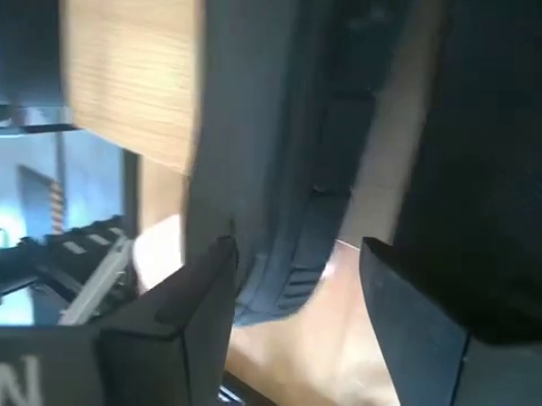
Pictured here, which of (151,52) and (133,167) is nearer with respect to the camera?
(151,52)

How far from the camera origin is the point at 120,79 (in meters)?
0.196

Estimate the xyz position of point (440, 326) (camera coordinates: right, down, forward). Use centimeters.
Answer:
(3.0, 2.2, 6.3)

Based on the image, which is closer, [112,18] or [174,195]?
[112,18]

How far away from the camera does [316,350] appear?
356 mm

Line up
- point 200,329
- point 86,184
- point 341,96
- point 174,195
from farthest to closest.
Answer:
1. point 86,184
2. point 174,195
3. point 341,96
4. point 200,329

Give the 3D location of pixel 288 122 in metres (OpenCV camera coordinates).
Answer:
(0.005, -0.023, 0.104)

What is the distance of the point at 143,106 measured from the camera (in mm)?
193

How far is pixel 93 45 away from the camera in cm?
20.1

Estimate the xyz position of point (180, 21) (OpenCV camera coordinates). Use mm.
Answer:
(-43, -85, 166)

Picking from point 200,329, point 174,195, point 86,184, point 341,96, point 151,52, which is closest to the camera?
point 200,329

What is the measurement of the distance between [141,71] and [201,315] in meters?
0.162

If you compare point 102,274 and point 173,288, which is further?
point 102,274

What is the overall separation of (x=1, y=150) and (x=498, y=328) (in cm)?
345.8

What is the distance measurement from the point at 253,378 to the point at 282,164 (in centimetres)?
36.0

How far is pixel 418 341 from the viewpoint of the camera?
0.071m

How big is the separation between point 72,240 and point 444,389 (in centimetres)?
68.9

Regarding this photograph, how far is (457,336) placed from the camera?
59 millimetres

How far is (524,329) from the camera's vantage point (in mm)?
58

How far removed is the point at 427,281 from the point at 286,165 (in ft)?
0.174

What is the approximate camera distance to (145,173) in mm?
424

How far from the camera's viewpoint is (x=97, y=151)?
2011 millimetres

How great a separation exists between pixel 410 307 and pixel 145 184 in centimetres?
40.2
